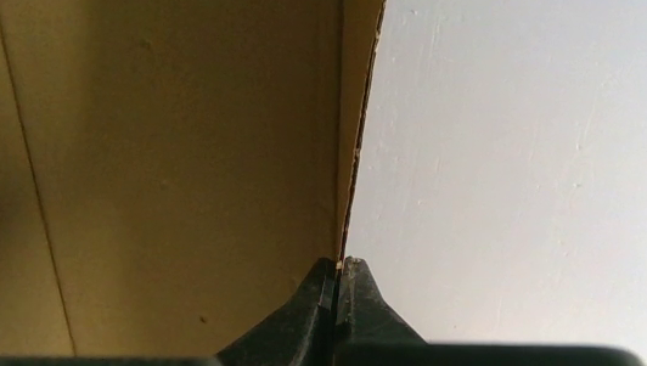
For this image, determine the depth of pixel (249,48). 5.9in
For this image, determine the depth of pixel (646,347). 22.0in
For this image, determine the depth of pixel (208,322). 7.5in
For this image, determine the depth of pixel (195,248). 7.0in
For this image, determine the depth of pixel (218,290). 7.2in
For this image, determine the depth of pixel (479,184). 21.7in
